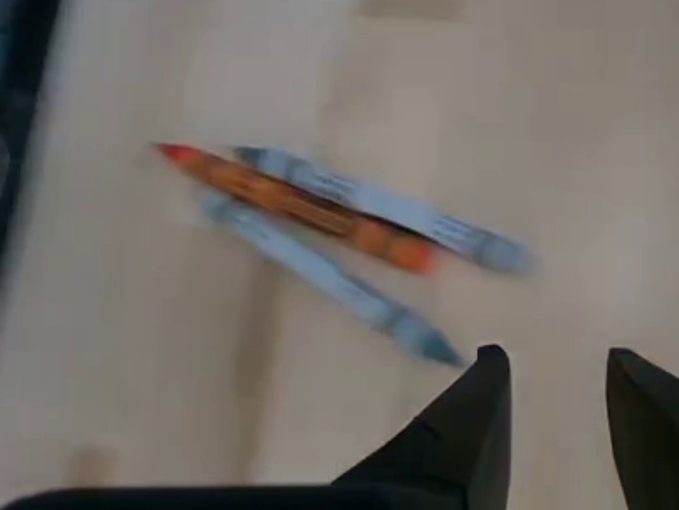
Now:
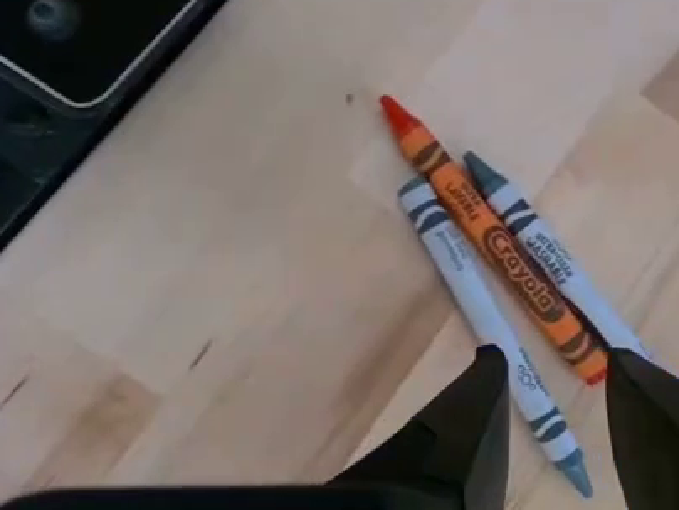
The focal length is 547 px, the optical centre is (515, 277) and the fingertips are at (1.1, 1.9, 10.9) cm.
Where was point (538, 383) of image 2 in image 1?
[365, 291]
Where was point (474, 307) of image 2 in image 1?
[293, 260]
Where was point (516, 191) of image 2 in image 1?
[281, 153]
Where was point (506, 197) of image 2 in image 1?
[276, 163]
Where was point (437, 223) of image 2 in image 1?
[236, 213]
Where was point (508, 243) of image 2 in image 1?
[294, 197]
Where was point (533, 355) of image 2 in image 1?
[356, 272]
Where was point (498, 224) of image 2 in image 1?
[278, 186]
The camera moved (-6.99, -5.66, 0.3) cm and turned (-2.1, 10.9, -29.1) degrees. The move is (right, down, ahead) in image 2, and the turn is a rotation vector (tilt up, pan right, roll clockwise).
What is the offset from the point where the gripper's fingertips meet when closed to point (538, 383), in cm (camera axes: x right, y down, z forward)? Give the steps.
Match in image 1: (365, 291)
Lens distortion: small
Corrected for the turn = (365, 291) rotated by (2.1, -10.9, 29.1) degrees = (268, 164)
Disparity in x = 268 - 538 = -270 px
Pixels from centre = 268 - 515 = -247 px
Depth = (focal length * move right - pixels from centre * move ahead) / disparity = (547 * (-6.99) - (-247) * 0.3) / (-270) = (-3823.53 - (-74.1)) / (-270) = -3749.43 / (-270) = 13.9 cm
Right of the camera = (x - centre x) * depth / focal length = (538 - 515) * 13.9 / 547 = 0.6 cm
Down from the camera = (y - centre y) * depth / focal length = (383 - 277) * 13.9 / 547 = 2.7 cm
Offset = (right, down, depth) - fingertips = (0.6, 2.7, 13.9) - (1.1, 1.9, 10.9) = (-0.5, 0.8, 3.0) cm
Between the fingers? no
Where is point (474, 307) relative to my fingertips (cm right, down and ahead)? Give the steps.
Match in image 1: (293, 260)
Lens distortion: small
Corrected for the turn = (293, 260) rotated by (2.1, -10.9, 29.1) degrees = (210, 93)
Disparity in x = 210 - 474 = -264 px
Pixels from centre = 210 - 515 = -305 px
Depth = (focal length * move right - pixels from centre * move ahead) / disparity = (547 * (-6.99) - (-305) * 0.3) / (-264) = (-3823.53 - (-91.5)) / (-264) = -3732.03 / (-264) = 14.1 cm
Right of the camera = (x - centre x) * depth / focal length = (474 - 515) * 14.1 / 547 = -1.1 cm
Down from the camera = (y - centre y) * depth / focal length = (307 - 277) * 14.1 / 547 = 0.8 cm
Offset = (right, down, depth) - fingertips = (-1.1, 0.8, 14.1) - (1.1, 1.9, 10.9) = (-2.2, -1.1, 3.2) cm
Between the fingers? no
